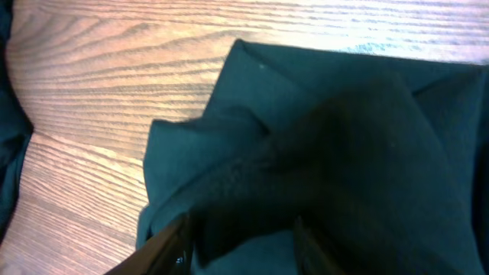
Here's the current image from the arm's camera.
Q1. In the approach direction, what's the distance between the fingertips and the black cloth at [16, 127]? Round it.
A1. 16 centimeters

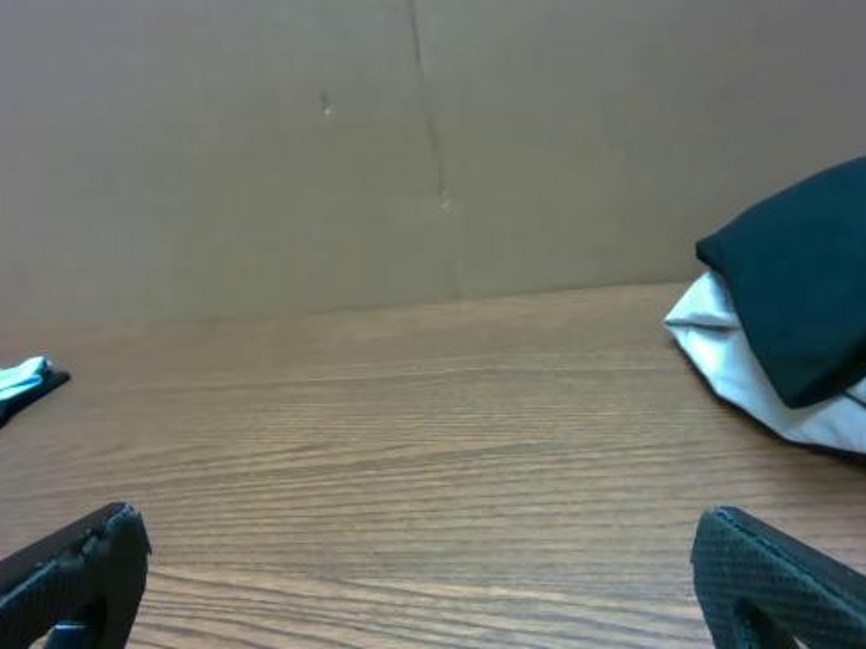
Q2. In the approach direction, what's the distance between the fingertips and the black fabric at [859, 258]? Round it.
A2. 21 centimeters

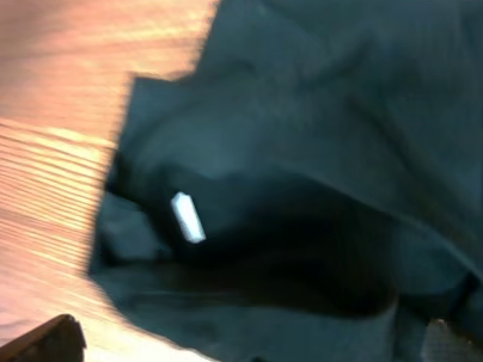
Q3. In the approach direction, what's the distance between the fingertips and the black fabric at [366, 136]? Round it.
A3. 14 centimeters

